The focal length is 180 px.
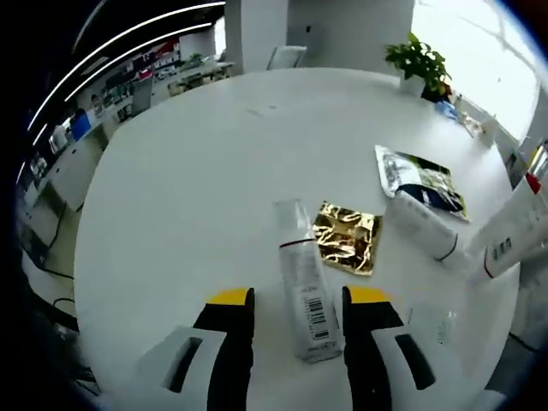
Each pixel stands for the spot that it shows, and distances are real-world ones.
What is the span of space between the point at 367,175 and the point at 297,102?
0.273 m

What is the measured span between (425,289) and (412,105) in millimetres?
680

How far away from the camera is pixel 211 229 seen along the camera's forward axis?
6.30 inches

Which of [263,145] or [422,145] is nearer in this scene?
[263,145]

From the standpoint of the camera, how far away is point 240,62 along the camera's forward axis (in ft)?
5.642

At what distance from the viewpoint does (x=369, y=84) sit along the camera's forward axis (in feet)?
2.033

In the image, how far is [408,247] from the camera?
150 mm

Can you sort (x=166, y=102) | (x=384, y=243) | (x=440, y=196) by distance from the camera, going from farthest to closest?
(x=166, y=102)
(x=440, y=196)
(x=384, y=243)

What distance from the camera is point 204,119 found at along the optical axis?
12.65 inches

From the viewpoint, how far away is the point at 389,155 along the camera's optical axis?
0.791ft

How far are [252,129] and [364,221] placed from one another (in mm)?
229

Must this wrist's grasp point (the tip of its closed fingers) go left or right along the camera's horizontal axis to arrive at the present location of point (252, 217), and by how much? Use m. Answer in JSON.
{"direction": "left", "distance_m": 0.036}

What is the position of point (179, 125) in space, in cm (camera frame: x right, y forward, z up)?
(-25.5, 31.7, 19.3)

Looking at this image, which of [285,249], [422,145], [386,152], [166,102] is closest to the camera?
[285,249]

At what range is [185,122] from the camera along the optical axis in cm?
32.1

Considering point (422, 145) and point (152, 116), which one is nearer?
point (422, 145)

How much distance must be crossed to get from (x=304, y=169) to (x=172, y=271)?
0.595 ft

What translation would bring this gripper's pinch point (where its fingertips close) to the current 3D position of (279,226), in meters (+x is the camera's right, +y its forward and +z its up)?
(-0.007, 0.015, 0.039)

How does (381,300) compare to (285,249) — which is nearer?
(381,300)

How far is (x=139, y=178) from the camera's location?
210mm

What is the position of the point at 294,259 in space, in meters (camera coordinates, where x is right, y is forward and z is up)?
(0.002, 0.118, -0.032)

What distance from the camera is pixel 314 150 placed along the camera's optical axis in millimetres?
240

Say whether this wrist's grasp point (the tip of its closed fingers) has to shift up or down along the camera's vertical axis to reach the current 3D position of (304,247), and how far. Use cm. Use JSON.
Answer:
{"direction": "up", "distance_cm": 2.6}

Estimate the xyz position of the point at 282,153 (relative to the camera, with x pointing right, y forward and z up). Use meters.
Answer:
(-0.014, 0.232, 0.076)

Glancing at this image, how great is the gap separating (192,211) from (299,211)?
0.379 ft

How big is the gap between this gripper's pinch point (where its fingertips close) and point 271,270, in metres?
0.021

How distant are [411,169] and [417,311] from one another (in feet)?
0.637
